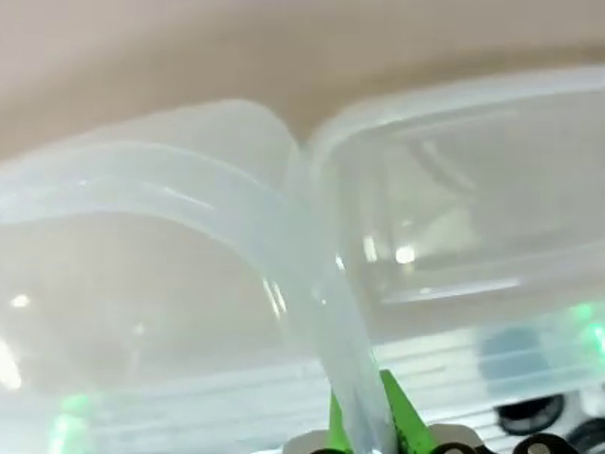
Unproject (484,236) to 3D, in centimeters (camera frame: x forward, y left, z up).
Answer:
(39.3, -13.5, -0.6)

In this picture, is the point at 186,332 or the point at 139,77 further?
the point at 186,332

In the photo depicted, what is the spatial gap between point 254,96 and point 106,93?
0.101 m

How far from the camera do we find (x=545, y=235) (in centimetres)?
39.1

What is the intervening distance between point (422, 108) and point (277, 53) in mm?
98

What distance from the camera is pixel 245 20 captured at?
0.327 metres

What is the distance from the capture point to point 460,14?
32.0cm

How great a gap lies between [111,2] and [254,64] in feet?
0.340

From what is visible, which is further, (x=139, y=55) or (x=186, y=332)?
(x=186, y=332)

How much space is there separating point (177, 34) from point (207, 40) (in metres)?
0.020

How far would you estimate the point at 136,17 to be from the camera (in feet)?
1.068

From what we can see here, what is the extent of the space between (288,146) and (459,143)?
0.377 feet

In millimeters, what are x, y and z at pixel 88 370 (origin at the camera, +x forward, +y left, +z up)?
(416, 176, -112)

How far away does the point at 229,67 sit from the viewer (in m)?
0.341

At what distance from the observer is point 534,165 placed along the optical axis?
1.201 ft

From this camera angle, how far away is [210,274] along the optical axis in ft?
1.242

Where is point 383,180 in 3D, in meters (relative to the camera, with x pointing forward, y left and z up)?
(0.375, -0.055, 0.032)

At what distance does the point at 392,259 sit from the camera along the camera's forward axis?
0.404 m

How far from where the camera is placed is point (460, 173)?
0.371 metres

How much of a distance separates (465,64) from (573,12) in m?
0.084
